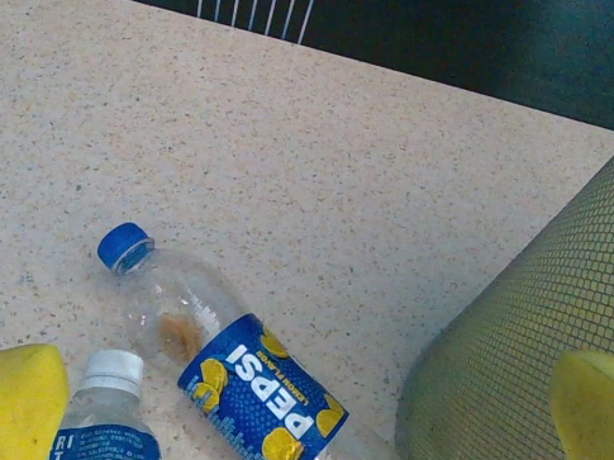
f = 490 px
### If the gripper were to line up with the Pepsi bottle at [263, 389], would it shift left or right?
Left, judging by the image.

### Measure how far the white-capped bottle at [104, 440] is from the gripper's fingertips. Answer in meters.
Around 0.169 meters to the white-capped bottle at [104, 440].

### Distance of the Pepsi bottle at [263, 389] from the lens, in meters?
0.249 meters or so.

### Vertically, in the gripper's view, how far is the Pepsi bottle at [263, 389] from the jaws' center line, in meters?
A correction of 0.129 meters down.

